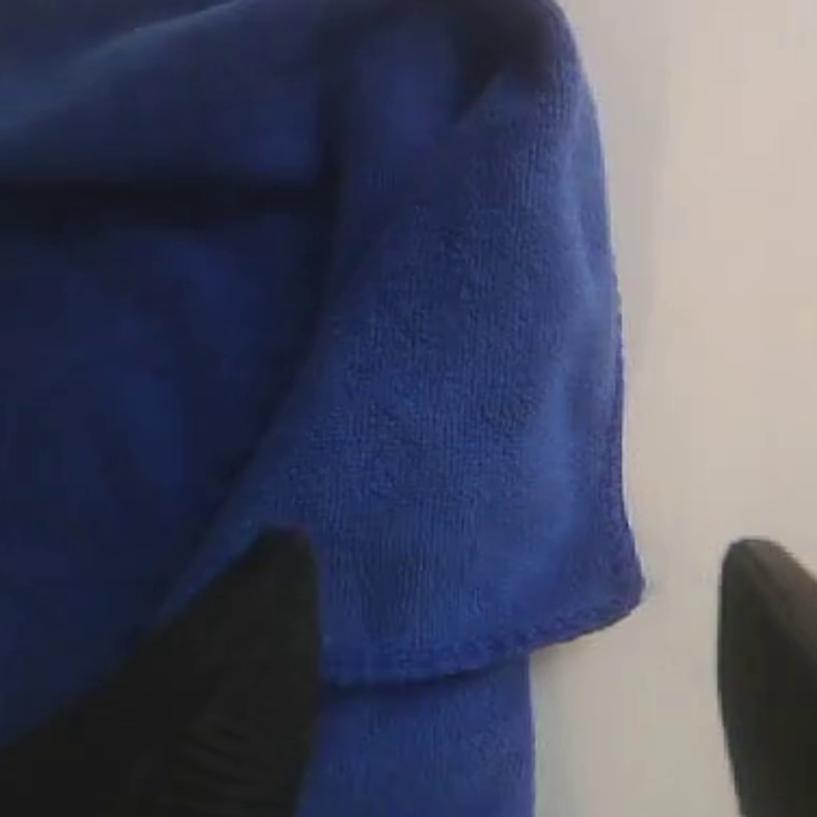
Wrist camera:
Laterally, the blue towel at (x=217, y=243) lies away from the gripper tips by 6 centimetres left.
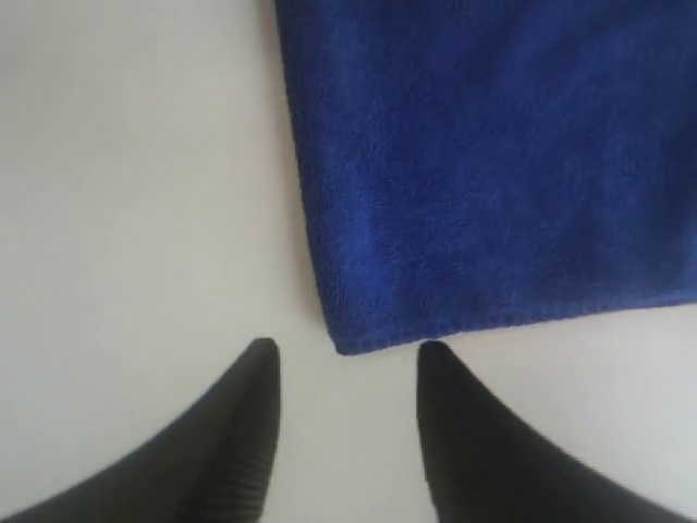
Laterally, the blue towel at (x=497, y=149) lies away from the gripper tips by 6 centimetres right.
